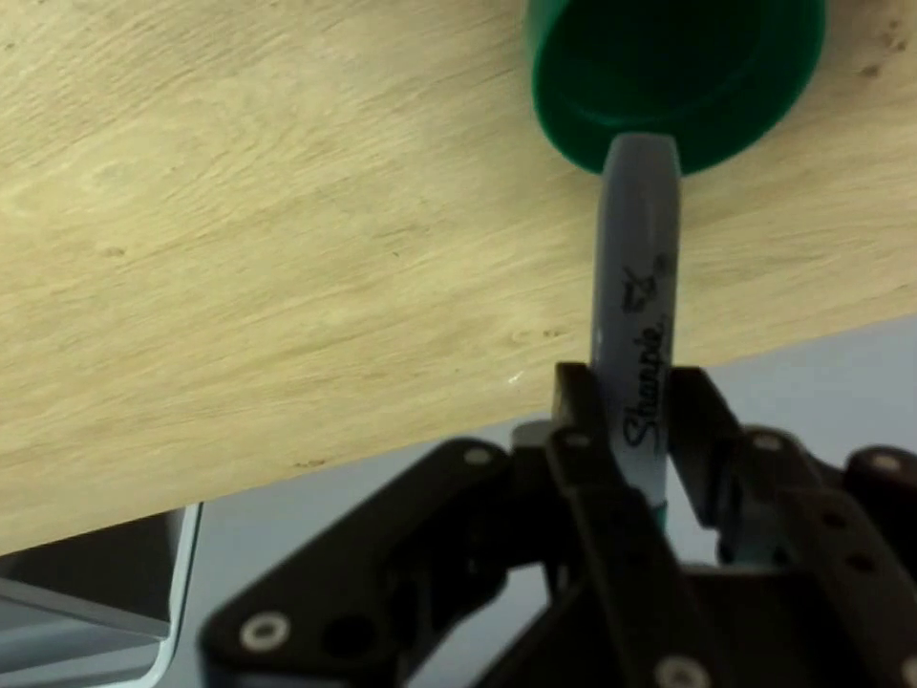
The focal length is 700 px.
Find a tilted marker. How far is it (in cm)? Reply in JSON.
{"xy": [636, 277], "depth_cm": 15.6}
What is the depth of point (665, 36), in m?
0.205
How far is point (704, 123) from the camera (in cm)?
20.5
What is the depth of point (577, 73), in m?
0.204
